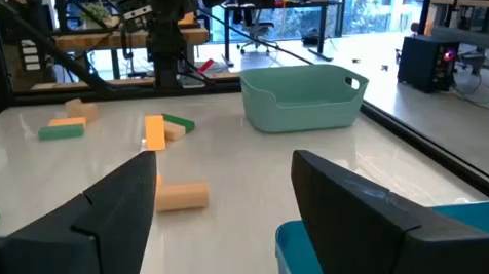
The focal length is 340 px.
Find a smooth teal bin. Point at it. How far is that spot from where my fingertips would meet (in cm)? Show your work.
Where the fingertips would meet: pixel (232, 167), depth ≈ 10.9 cm
Smooth teal bin: pixel (324, 94), depth ≈ 65.4 cm
Forward = object depth - fingertip depth = 65.4 - 10.9 = 54.5 cm
Right of the fingertips ≈ 23.3 cm
Down from the fingertips ≈ -5.0 cm
Distance = √(forward² + right² + down²) = √(54.5² + 23.3² + (-5.0)²) = 59.5 cm
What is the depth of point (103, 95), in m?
0.74
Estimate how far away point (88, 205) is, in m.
0.07
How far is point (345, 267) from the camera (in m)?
0.08
